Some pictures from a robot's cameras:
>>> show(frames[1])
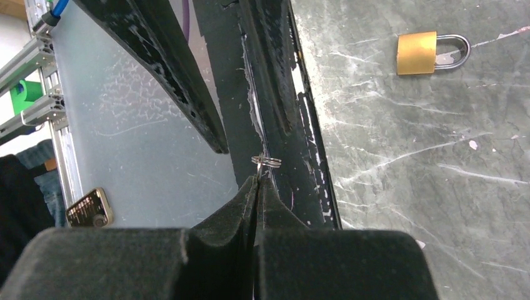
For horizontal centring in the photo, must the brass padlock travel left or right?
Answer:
left
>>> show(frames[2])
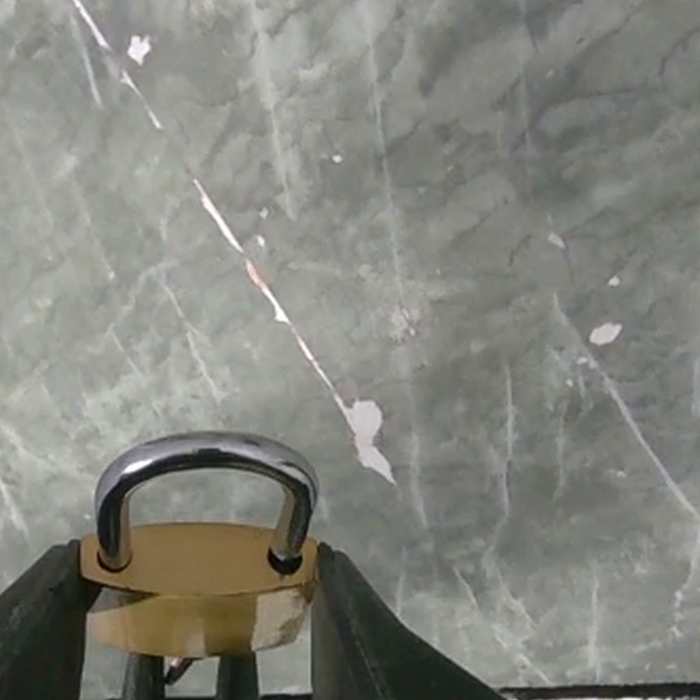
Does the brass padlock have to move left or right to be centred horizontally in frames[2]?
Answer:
right
